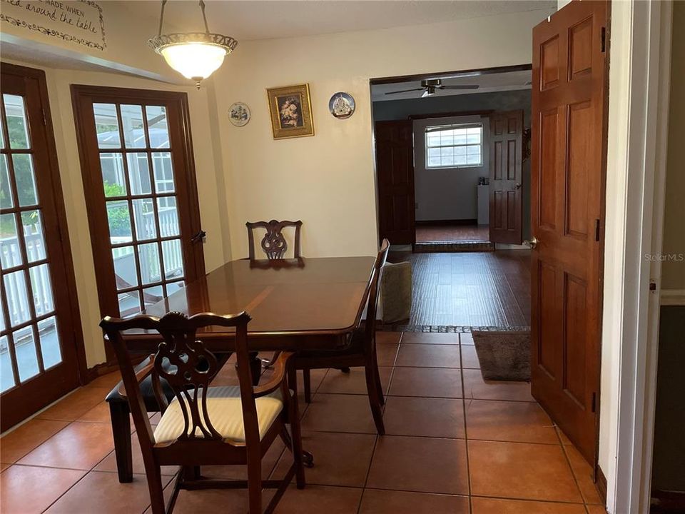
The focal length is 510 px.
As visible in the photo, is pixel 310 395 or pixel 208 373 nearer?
pixel 208 373

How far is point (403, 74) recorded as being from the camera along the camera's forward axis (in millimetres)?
3820

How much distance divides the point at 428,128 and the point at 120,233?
7.11 m

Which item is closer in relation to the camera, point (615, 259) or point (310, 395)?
point (615, 259)

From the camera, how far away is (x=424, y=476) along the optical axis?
2193 millimetres

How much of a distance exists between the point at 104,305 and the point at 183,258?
0.66m

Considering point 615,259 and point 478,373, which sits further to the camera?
point 478,373

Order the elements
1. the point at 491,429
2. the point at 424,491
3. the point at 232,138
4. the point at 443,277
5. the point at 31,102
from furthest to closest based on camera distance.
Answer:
1. the point at 443,277
2. the point at 232,138
3. the point at 31,102
4. the point at 491,429
5. the point at 424,491

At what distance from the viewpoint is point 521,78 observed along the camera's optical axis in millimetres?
6664

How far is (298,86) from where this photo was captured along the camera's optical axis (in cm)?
392

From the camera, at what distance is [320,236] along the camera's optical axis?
417cm

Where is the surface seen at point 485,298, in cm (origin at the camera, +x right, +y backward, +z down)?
(139, -496, 41)

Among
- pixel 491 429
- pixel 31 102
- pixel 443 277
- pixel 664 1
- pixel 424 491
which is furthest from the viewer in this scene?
pixel 443 277

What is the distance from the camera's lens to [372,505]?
6.66 ft

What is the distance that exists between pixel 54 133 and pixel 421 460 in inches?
113

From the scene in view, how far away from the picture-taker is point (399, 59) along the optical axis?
381 centimetres

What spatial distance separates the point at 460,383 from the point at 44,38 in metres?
2.95

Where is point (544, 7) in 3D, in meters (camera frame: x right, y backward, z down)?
(1.40, -3.54, -1.73)

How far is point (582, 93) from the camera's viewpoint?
2.04 m

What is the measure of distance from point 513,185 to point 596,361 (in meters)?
5.42

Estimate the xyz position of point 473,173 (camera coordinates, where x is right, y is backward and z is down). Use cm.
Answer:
(246, -961, -158)

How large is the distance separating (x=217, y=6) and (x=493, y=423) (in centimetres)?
286

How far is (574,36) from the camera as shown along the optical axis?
82.7 inches
